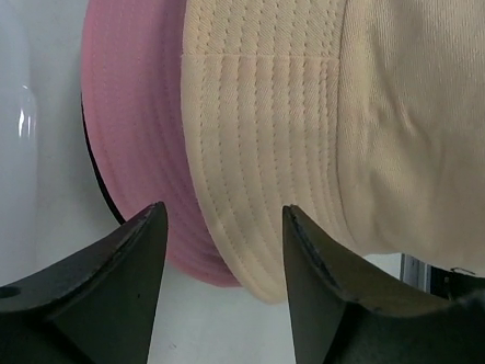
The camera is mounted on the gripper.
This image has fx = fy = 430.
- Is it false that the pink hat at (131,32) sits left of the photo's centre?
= no
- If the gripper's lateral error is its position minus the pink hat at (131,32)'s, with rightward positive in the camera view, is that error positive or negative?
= positive
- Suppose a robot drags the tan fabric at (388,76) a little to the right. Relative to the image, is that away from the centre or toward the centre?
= away from the centre
